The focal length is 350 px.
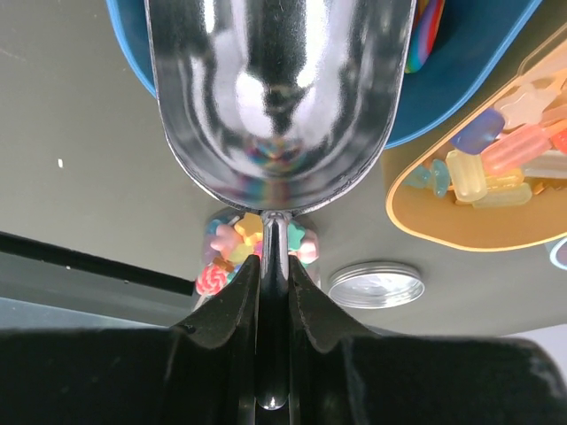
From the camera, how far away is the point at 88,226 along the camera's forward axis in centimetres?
25.9

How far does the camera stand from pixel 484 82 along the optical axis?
0.107 metres

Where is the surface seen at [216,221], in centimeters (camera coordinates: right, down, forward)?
(-4.6, 0.4, 23.8)

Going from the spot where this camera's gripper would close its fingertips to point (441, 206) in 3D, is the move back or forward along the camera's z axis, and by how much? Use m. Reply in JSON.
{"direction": "forward", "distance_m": 0.031}

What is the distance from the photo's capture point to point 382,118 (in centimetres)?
10.7

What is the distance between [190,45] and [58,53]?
0.275ft

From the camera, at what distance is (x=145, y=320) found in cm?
43.9

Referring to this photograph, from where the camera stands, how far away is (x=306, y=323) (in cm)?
8.0

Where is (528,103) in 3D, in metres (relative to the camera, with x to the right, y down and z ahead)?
(0.099, -0.045, 0.139)

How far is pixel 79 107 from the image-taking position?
165 mm

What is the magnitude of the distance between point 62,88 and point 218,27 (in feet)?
0.346

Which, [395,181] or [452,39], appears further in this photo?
[395,181]

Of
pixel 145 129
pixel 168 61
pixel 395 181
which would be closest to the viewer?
pixel 168 61

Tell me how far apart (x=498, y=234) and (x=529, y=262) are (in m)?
0.150

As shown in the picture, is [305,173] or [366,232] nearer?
[305,173]

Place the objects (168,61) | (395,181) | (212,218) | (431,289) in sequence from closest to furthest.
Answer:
1. (168,61)
2. (395,181)
3. (212,218)
4. (431,289)

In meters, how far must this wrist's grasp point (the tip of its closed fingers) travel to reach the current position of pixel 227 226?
0.087

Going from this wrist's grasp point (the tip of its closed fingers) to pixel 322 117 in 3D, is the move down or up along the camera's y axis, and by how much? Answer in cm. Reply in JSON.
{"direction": "up", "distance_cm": 5.1}

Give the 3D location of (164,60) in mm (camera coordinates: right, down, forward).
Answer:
(-34, -45, 99)

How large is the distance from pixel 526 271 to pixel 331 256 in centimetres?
17.9

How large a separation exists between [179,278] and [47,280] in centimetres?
13.0

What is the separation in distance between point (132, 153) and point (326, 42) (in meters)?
0.136

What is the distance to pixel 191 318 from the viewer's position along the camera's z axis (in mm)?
84

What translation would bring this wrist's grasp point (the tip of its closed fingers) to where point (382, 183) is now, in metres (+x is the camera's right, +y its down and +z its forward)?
(0.063, -0.039, 0.059)

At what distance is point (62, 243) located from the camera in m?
0.283

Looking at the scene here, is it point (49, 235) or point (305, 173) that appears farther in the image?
point (49, 235)

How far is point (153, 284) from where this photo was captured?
14.03 inches
